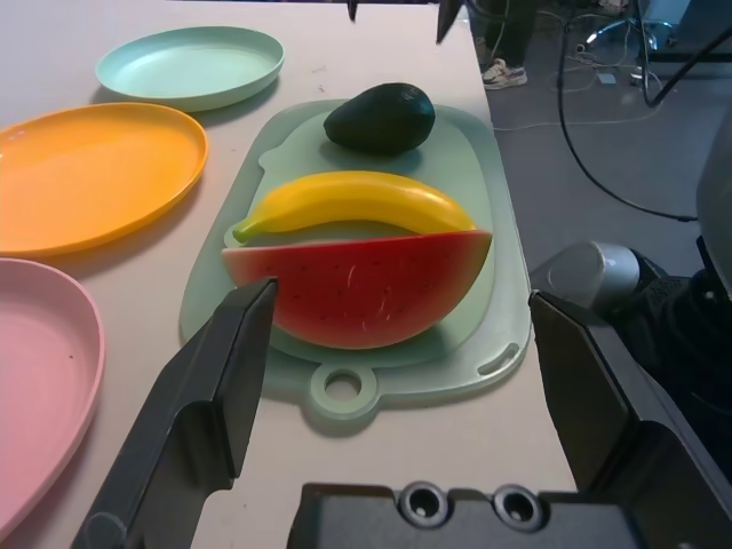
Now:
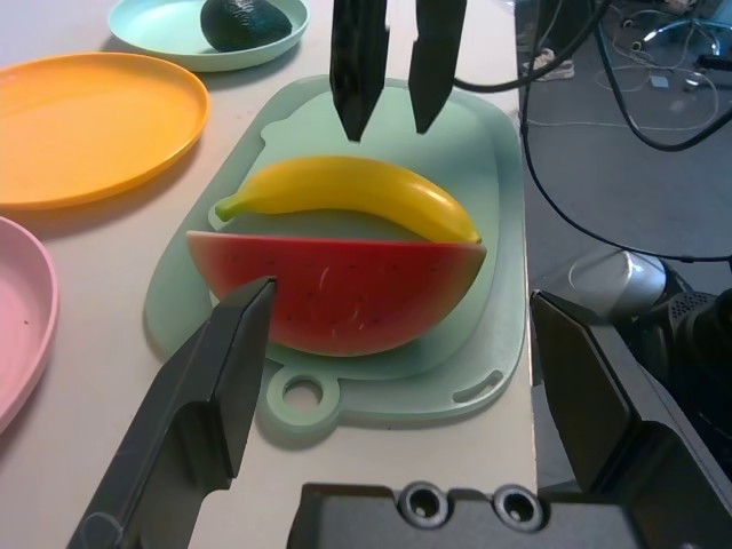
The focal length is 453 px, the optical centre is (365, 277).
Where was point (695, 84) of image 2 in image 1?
[640, 77]
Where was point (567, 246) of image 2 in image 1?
[546, 242]
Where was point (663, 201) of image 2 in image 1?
[629, 189]
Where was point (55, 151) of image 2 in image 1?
[67, 199]
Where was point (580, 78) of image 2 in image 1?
[533, 83]
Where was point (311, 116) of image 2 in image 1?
[303, 140]
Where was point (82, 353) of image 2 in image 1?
[130, 378]
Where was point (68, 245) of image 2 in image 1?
[95, 283]
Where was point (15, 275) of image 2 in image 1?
[54, 314]
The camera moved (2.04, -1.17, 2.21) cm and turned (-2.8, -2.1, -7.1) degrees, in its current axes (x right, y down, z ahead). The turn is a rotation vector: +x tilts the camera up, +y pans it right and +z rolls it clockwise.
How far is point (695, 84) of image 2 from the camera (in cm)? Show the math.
Match in image 1: (640, 77)
Lens distortion: small
With the camera's turn undone = (640, 77) rotated by (2.8, 2.1, 7.1) degrees = (695, 83)
Shift in y = 83 - 84 = -1 px, too small to triangulate
Depth by eye ≈ 224.8 cm
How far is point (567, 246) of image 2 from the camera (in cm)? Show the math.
Match in image 1: (546, 242)
Lens distortion: small
With the camera's turn undone = (546, 242) rotated by (2.8, 2.1, 7.1) degrees = (571, 243)
Shift in x = 571 - 567 = 4 px, too small to triangulate
Depth by eye ≈ 147.9 cm
